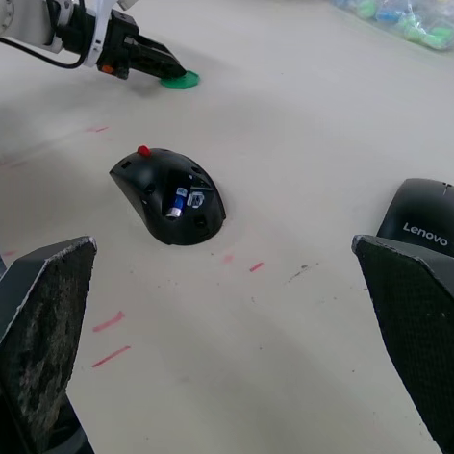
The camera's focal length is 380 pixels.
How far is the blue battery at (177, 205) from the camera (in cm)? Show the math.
Actual size ≈ 2.3 cm
Opposite edges: (172, 217), (185, 188)
Size in the image = √((185 − 172)² + (217 − 188)²) = 32 px
Depth = focal length × actual size ÷ size in the image = 380 × 2.3 ÷ 32 = 27.3 cm
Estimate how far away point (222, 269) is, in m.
0.248
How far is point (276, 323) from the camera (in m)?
0.217
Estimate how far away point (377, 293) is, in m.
0.092
